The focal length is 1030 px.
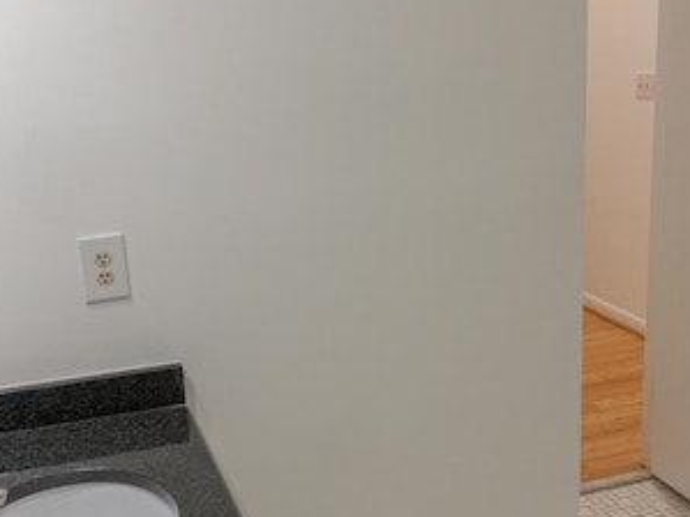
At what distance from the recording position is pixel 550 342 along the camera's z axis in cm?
241

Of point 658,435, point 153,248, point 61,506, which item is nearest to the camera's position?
point 61,506

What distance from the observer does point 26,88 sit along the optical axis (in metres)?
1.90

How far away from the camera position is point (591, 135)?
503 cm

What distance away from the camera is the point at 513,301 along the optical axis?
7.75ft

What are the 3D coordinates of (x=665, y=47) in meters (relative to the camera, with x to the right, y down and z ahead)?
(0.94, -0.62, 3.05)

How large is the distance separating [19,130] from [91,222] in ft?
0.69

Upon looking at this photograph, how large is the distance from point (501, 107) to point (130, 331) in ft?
3.02

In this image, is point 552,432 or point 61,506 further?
point 552,432

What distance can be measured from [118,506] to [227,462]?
49 centimetres

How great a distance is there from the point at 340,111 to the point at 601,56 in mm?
3051

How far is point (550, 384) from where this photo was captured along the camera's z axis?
244cm

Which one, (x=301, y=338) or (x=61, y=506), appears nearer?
(x=61, y=506)

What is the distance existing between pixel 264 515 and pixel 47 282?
2.35 ft

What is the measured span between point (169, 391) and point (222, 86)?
2.00 ft

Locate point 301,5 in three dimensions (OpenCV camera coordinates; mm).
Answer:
(-85, -494, 2065)

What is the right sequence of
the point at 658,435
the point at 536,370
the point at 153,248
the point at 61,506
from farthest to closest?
the point at 658,435 > the point at 536,370 > the point at 153,248 > the point at 61,506

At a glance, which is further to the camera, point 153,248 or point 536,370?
point 536,370

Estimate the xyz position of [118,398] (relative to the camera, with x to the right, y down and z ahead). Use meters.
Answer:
(-0.44, 0.27, 2.01)

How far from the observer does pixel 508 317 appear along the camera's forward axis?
93.1 inches

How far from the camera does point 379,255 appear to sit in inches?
87.6

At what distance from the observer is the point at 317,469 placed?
2.29 metres

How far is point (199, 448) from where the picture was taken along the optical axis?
6.00ft
